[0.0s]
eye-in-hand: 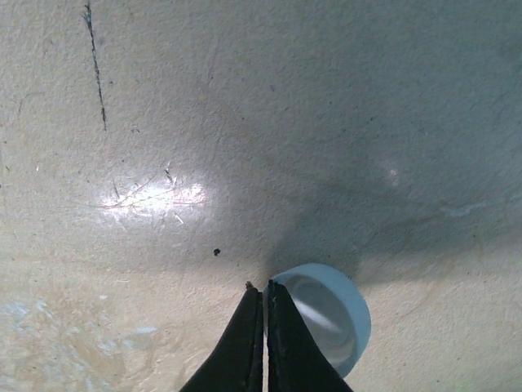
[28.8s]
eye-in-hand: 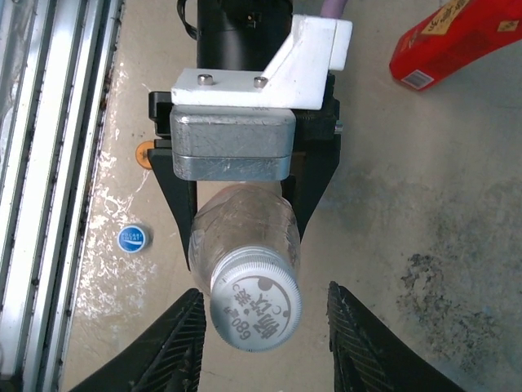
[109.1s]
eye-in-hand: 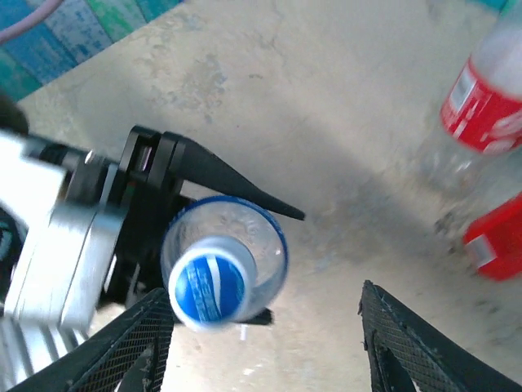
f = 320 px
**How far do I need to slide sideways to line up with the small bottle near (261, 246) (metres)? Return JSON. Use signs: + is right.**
{"right_m": -0.002}

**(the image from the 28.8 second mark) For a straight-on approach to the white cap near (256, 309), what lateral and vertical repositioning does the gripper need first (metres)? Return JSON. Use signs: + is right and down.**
{"right_m": -0.003, "down_m": 0.003}

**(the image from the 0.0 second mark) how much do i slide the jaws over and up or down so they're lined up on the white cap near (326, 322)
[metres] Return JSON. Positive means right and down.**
{"right_m": 0.019, "down_m": 0.009}

